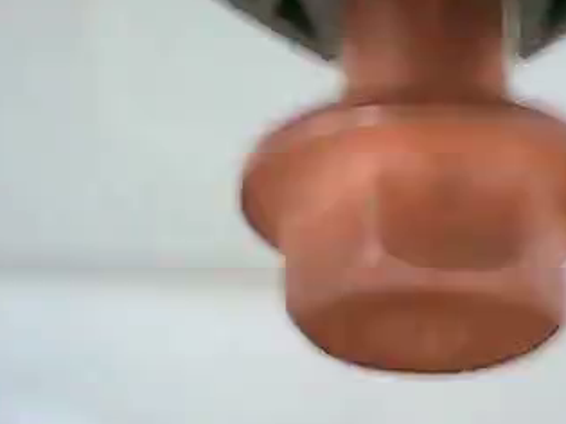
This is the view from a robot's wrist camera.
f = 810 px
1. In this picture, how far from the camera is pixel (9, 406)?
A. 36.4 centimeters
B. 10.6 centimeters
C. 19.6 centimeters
C. 19.6 centimeters
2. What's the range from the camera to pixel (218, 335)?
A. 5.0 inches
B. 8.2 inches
B. 8.2 inches
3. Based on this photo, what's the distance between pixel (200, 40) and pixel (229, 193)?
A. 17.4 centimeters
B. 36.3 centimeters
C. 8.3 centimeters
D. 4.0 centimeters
D. 4.0 centimeters
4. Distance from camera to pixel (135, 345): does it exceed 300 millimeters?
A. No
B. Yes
A. No
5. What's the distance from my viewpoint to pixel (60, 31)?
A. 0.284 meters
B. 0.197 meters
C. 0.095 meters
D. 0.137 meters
B. 0.197 meters
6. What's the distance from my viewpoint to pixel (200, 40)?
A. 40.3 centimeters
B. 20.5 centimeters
B. 20.5 centimeters
